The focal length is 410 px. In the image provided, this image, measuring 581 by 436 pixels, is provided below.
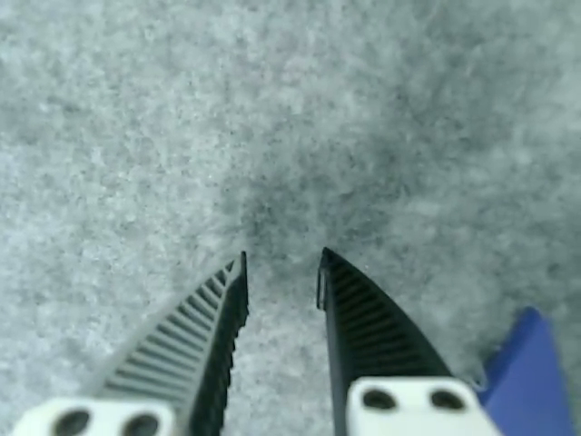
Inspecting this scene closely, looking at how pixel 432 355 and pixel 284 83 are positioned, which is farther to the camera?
pixel 284 83

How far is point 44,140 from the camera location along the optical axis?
0.12 m

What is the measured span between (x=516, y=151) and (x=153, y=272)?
110mm

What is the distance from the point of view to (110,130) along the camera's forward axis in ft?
0.38

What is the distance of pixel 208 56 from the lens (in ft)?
0.36

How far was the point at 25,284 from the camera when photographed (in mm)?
131

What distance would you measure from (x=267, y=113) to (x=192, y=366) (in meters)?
0.07

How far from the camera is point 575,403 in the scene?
0.13 meters

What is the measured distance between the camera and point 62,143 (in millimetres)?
119

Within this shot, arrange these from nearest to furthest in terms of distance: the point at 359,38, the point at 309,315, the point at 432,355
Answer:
1. the point at 432,355
2. the point at 359,38
3. the point at 309,315

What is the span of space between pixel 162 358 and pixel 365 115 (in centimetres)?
7.8

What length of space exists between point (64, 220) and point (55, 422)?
0.239 feet

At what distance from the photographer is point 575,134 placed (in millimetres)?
109

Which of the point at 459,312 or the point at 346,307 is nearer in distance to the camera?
the point at 346,307

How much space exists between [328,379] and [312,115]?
8.2cm

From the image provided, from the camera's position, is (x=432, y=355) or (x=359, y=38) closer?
(x=432, y=355)

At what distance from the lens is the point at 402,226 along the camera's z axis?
118mm

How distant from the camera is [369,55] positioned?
107mm

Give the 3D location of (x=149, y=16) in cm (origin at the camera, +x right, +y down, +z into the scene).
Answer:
(-3.7, -5.4, 10.8)

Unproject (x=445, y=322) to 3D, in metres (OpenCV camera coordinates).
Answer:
(0.047, 0.030, 0.124)

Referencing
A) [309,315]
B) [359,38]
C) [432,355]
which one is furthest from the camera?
[309,315]

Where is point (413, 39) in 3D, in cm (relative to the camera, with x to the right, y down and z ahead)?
(3.2, -4.7, 10.5)

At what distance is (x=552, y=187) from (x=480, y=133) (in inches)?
0.99
